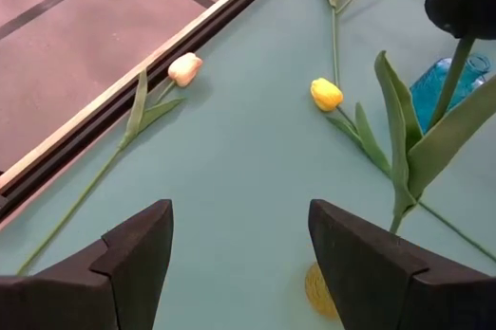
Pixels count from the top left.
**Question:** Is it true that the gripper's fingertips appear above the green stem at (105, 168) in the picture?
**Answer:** no

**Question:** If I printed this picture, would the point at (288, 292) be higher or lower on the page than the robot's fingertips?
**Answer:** lower

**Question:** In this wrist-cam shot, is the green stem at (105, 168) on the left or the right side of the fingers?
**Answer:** left

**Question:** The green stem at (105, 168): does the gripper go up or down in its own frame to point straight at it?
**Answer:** down

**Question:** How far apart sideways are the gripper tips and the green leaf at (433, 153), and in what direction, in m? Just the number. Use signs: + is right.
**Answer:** +0.085

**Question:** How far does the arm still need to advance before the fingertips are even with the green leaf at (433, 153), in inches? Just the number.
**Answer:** 1.2

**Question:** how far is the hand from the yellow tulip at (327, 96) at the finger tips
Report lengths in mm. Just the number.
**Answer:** 339

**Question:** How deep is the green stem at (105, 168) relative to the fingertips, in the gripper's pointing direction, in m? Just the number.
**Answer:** 0.245

